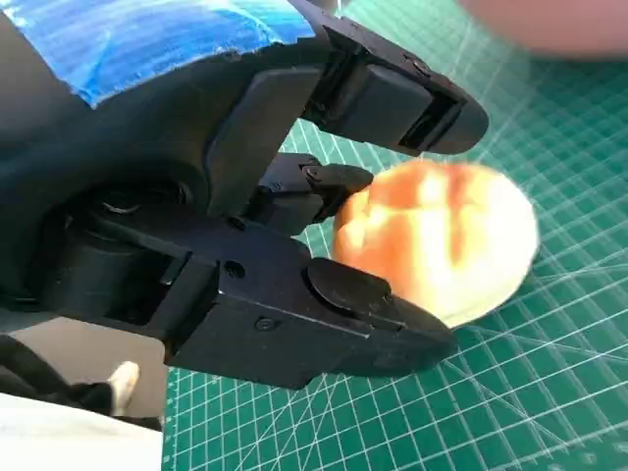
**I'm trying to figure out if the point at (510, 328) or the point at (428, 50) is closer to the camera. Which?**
The point at (510, 328)

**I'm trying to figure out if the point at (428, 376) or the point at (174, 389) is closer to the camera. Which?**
The point at (428, 376)

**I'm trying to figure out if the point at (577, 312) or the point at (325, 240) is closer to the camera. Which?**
The point at (577, 312)

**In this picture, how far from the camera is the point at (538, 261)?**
0.152 metres

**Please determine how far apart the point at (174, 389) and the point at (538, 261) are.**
0.190 metres

